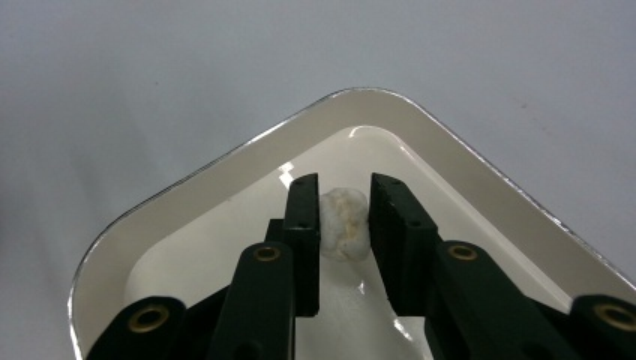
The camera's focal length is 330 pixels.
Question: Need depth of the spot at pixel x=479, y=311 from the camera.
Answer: 5.0 cm from the camera.

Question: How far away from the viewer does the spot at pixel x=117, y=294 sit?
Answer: Maybe 12.2 cm.

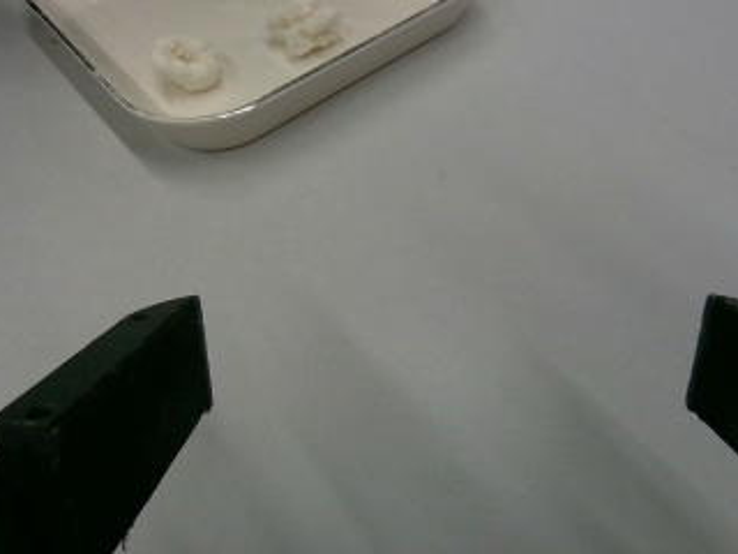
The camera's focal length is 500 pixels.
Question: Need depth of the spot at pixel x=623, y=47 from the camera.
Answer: 19.0 cm from the camera.

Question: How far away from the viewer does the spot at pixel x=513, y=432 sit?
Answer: Maybe 11.5 cm.

